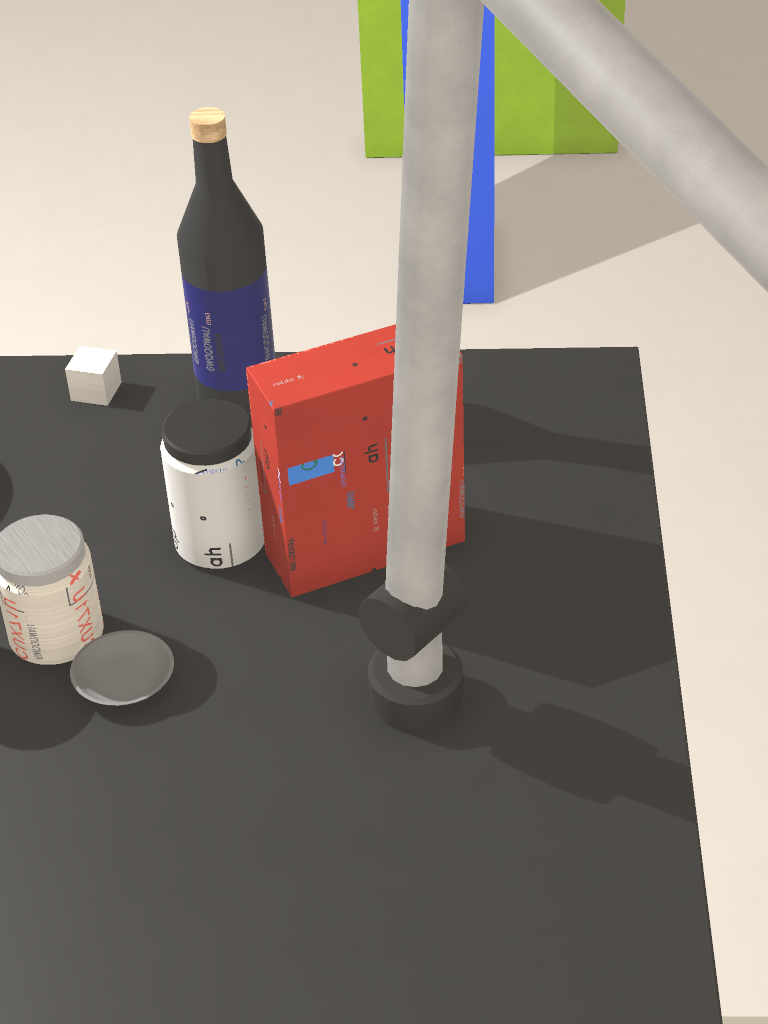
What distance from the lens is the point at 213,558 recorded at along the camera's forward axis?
160.6cm

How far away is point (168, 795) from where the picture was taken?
1.436 m

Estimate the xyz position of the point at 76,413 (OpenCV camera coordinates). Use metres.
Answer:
(-0.288, -0.092, 1.791)

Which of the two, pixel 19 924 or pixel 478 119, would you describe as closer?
pixel 19 924

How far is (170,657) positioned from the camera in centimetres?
152.4

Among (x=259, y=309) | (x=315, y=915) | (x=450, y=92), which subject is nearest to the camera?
(x=450, y=92)

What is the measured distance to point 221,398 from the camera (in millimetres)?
1749

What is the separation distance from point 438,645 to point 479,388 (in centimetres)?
41.3

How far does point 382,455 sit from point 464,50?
503 millimetres

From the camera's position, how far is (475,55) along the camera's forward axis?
3.585 ft

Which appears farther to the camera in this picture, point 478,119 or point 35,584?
point 478,119

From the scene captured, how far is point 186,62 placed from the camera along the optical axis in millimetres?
4127

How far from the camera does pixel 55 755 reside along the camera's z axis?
1.470 metres

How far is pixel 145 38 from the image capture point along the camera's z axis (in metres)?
4.217

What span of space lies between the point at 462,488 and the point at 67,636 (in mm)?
347

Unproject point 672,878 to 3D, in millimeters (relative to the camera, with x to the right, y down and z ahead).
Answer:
(205, 261, 1361)

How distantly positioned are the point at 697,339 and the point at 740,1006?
4.438 feet
